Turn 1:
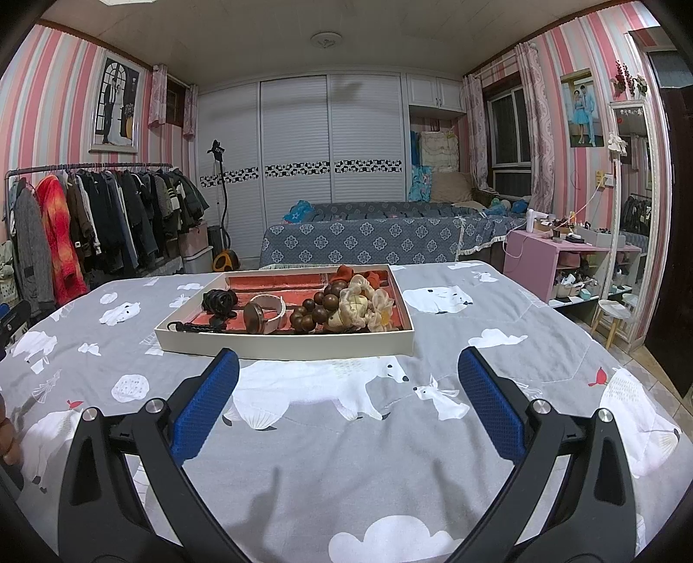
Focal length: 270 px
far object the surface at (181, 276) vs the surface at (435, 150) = surface at (435, 150)
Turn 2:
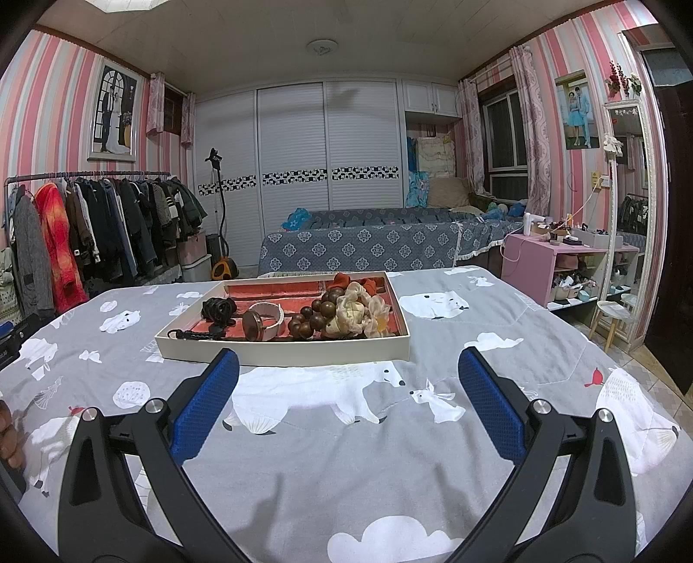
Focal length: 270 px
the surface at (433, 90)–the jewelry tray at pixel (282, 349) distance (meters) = 4.12
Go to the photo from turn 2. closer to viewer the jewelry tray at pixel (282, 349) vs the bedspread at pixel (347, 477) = bedspread
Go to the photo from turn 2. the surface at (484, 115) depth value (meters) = 2.80
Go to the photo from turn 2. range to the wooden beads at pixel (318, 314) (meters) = 0.33
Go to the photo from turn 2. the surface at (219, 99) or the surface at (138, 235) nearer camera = surface at (138, 235)
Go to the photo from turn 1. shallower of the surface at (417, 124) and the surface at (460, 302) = surface at (460, 302)
